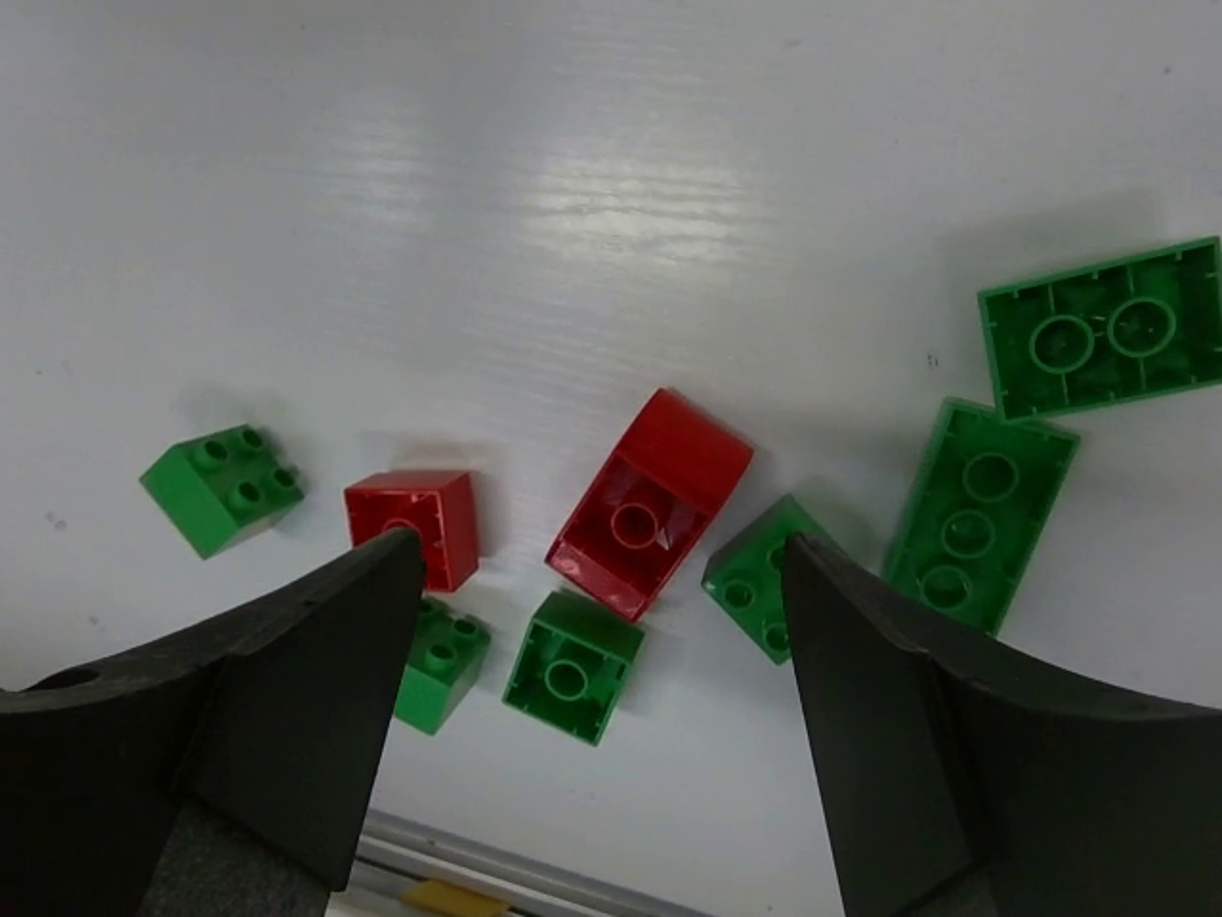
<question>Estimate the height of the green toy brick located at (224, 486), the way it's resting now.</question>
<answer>3.1 cm</answer>
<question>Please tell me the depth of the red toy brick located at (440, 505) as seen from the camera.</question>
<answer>21.0 cm</answer>
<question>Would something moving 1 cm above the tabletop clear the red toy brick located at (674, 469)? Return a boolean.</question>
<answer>false</answer>
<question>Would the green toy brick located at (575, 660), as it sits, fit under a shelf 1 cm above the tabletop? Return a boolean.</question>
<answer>false</answer>
